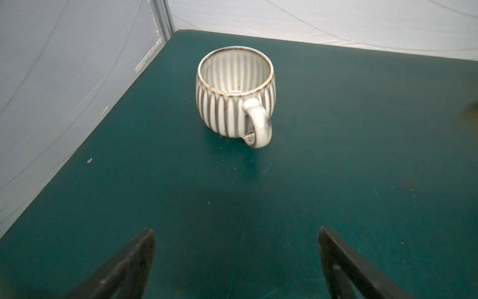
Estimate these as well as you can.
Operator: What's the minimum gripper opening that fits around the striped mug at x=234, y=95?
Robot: 9 cm.
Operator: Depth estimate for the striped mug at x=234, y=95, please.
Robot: 17 cm.
